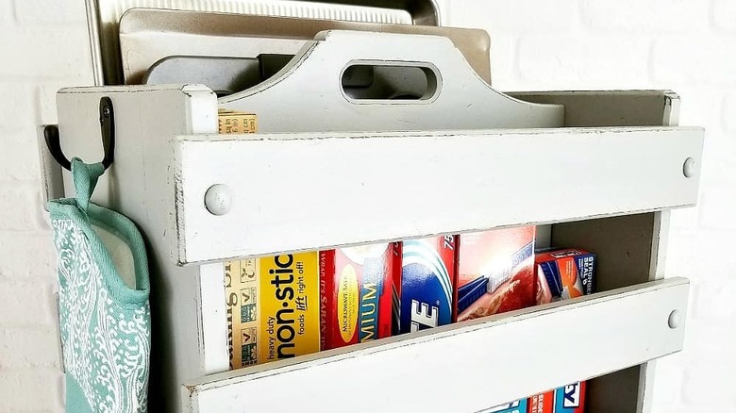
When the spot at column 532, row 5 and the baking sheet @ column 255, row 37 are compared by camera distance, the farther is the spot at column 532, row 5.
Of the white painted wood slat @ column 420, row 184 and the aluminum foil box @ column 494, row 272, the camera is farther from the aluminum foil box.
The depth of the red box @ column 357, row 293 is 931 mm.
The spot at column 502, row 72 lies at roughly 1363 mm from the camera.
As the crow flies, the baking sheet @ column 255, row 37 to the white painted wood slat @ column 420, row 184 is 294 mm.
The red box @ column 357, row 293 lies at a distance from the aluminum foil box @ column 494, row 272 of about 157 mm.
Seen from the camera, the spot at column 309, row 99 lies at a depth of 923 mm.
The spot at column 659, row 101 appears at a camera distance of 1016 mm.
